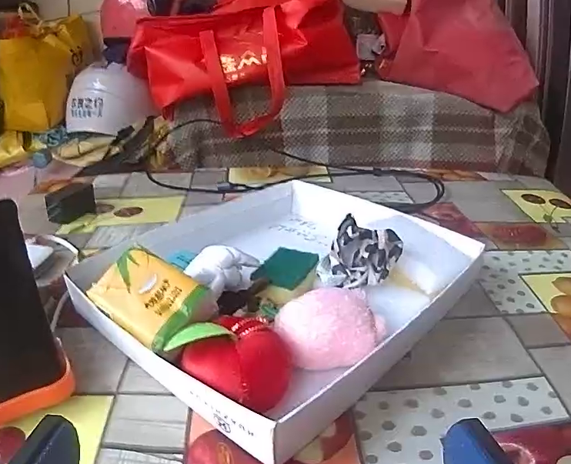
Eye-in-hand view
* **spatial distance the green sponge located at (287, 269) to the pink plush ball located at (329, 327):** 4 inches
* **estimated depth of the red plush apple located at (241, 365):** 10 inches
* **the pink plush ball located at (329, 327) depth value:** 12 inches
* **relative depth pixel (562, 104) wrt the yellow tissue pack located at (152, 296):** 20 inches
* **viewer distance to the green sponge located at (287, 269):** 15 inches
* **pixel (189, 96) depth from viewpoint:** 32 inches
* **the white tray located at (329, 412) z distance from camera:** 10 inches
* **the black-and-white patterned cloth located at (364, 254) distance from viewpoint:** 14 inches
